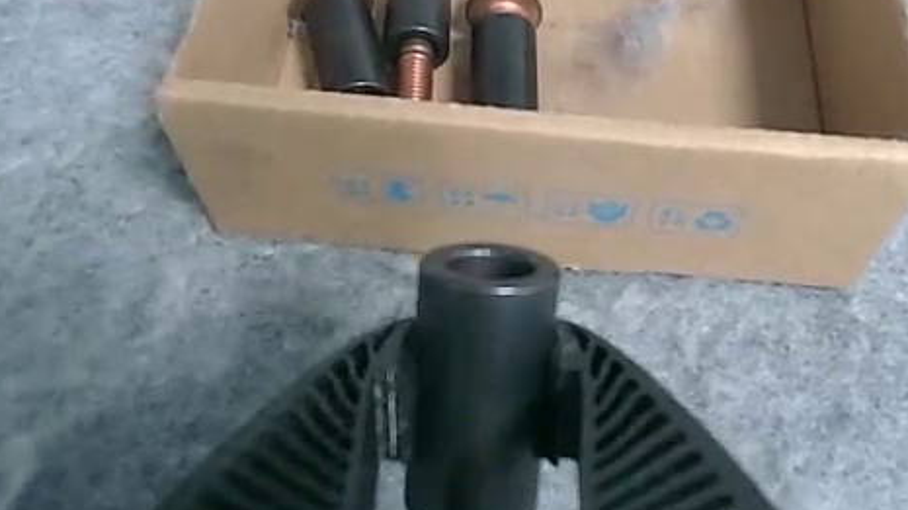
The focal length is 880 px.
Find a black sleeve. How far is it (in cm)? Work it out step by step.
Location: (477, 440)
Endpoints: (413, 386), (553, 396)
Size in the image = √((553 - 413)² + (396 - 386)²) = 140 px
Physical size ≈ 1.9 cm
Depth = focal length × physical size / size in the image = 880 × 1.9 / 140 = 11.9 cm
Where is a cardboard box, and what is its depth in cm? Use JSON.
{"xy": [526, 202], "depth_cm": 18.5}
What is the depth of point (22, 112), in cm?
22.8
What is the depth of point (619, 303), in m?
0.201
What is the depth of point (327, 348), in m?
0.192
